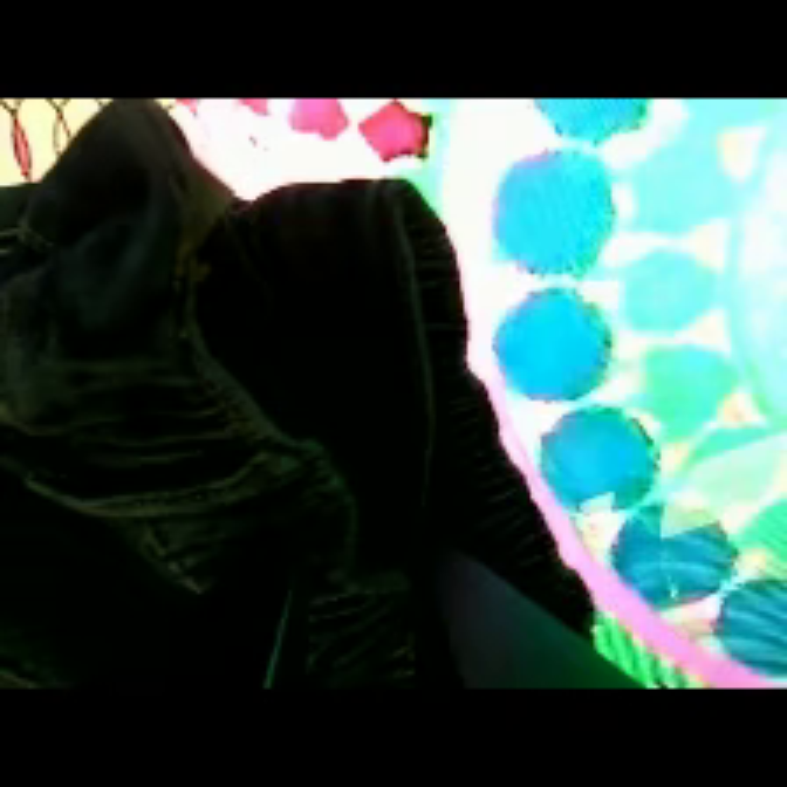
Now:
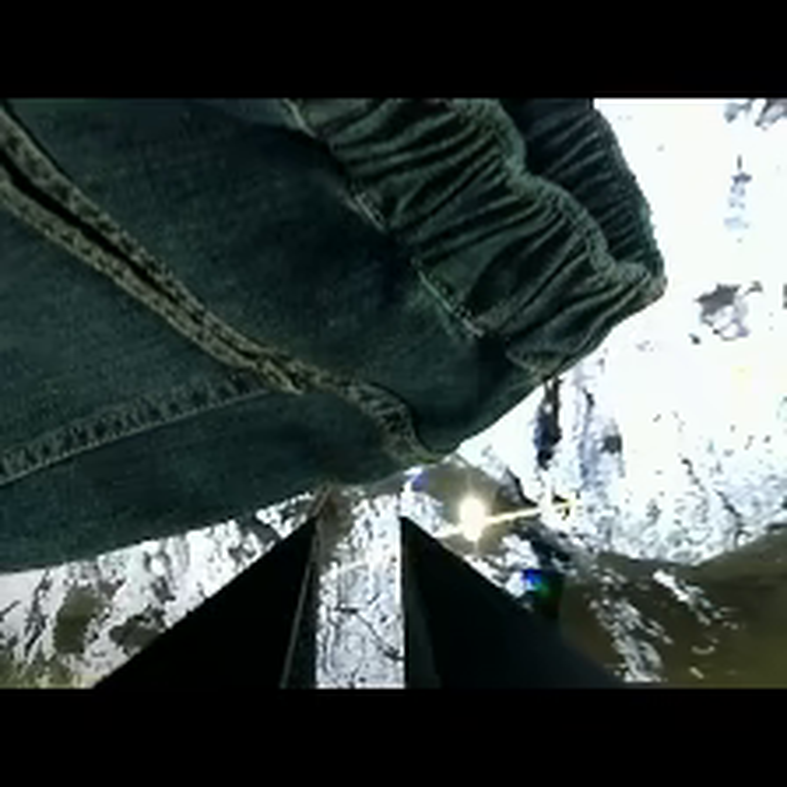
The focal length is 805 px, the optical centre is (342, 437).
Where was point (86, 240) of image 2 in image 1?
out of view
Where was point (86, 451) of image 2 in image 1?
out of view
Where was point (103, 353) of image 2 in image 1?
out of view
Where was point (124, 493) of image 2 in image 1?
out of view
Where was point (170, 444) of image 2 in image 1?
out of view
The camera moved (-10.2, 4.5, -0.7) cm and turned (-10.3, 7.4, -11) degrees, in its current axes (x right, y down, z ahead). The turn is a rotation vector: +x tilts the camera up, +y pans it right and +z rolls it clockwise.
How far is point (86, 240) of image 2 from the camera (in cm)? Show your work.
Match in image 1: out of view, so can't triangulate
Depth by eye ≈ 21.8 cm
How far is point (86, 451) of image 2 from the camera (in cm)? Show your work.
Match in image 1: out of view, so can't triangulate
Depth by eye ≈ 29.3 cm
